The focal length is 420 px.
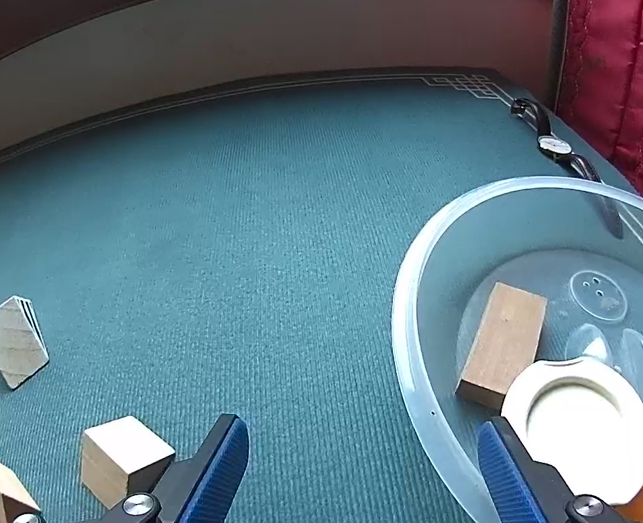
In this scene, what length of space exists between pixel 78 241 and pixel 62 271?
0.029 m

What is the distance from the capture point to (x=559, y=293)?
0.197m

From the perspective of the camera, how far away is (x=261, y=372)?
178 millimetres

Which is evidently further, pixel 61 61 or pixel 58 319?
pixel 61 61

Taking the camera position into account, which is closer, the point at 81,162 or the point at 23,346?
the point at 23,346

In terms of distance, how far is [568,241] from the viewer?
0.733ft

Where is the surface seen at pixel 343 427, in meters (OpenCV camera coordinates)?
(0.008, 0.066, 0.156)

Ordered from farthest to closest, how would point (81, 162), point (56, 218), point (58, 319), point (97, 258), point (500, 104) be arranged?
point (500, 104), point (81, 162), point (56, 218), point (97, 258), point (58, 319)

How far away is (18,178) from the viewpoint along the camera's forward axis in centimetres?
34.3

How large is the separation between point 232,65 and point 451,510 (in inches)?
17.83

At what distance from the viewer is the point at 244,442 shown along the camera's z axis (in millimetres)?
111

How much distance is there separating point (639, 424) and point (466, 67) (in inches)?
18.15

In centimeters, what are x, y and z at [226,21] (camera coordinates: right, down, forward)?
(-10.5, -25.9, 38.6)

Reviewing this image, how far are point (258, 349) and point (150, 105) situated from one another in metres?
0.355

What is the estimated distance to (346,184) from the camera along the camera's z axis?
0.278m

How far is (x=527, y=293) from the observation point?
18.0cm

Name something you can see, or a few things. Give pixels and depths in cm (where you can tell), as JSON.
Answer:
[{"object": "long wooden block", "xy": [502, 348], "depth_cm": 16.0}, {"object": "wristwatch", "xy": [553, 145], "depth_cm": 30.6}, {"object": "clear plastic bowl", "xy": [414, 273]}, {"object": "wooden wedge", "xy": [1, 490]}, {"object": "white ring", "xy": [577, 429]}, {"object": "striped wooden block", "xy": [11, 341], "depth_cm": 17.7}]

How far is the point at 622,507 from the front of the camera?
10.7cm
